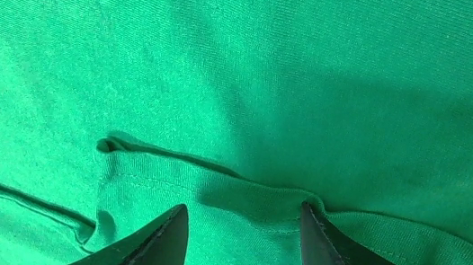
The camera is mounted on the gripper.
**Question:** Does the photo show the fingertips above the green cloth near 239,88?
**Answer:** no

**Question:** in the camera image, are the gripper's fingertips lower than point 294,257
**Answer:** no

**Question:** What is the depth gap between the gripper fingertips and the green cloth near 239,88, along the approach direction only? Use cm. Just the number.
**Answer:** 1.9

